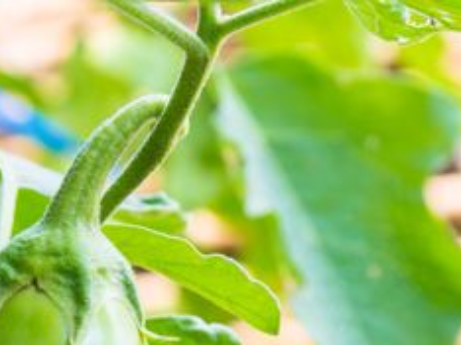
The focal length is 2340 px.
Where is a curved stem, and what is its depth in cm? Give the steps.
Pixel: (99, 164)
Opposite edges: (56, 223), (146, 97)
Span in pixels = √((146 − 56)² + (223 − 97)²) = 155 px
Real span ≈ 2.9 cm
Distance = focal length × real span / span in pixels = 2340 × 2.9 / 155 = 43.8 cm
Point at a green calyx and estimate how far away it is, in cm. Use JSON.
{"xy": [71, 237], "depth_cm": 43.9}
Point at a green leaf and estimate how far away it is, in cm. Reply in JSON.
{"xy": [363, 233], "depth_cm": 70.7}
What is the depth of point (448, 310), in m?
0.71
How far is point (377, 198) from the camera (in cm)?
72.5
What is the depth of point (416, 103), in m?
0.75
